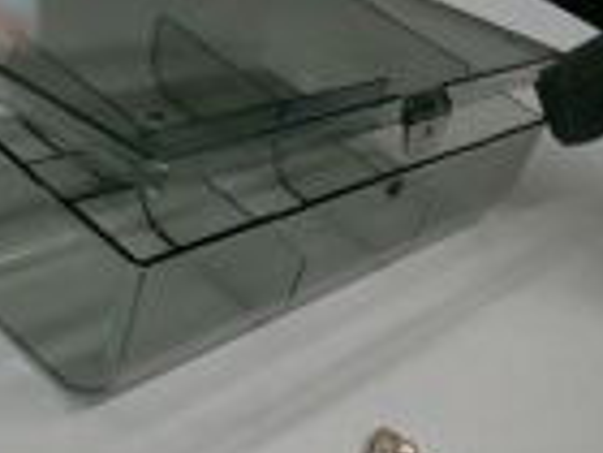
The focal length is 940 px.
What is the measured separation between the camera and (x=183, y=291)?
0.660 feet

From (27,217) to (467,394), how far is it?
0.126 meters

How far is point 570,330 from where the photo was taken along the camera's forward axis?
30.1 cm

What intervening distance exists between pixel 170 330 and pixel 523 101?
0.166 metres

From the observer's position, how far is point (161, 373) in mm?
223

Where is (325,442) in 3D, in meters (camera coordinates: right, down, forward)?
(0.006, 0.053, 0.223)

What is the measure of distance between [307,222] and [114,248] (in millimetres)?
55

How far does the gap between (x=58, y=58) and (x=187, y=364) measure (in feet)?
0.410

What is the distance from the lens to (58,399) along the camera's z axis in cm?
20.9

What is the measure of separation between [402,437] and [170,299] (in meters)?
0.069

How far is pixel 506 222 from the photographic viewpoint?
348 millimetres

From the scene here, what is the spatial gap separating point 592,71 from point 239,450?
17.2 centimetres

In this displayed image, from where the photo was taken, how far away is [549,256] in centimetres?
33.6

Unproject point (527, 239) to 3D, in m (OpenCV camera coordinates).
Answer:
(0.083, 0.005, 0.344)

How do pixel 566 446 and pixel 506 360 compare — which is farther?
pixel 506 360

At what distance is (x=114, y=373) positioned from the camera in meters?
0.207

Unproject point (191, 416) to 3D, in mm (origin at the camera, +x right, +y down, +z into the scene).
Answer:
(-26, 45, 217)

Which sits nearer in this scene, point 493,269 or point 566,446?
point 566,446

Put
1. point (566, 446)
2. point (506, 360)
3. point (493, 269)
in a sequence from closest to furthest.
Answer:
point (566, 446) < point (506, 360) < point (493, 269)

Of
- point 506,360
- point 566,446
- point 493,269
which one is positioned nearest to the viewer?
point 566,446

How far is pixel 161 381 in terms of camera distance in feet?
0.732

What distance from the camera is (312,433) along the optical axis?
22.4 centimetres
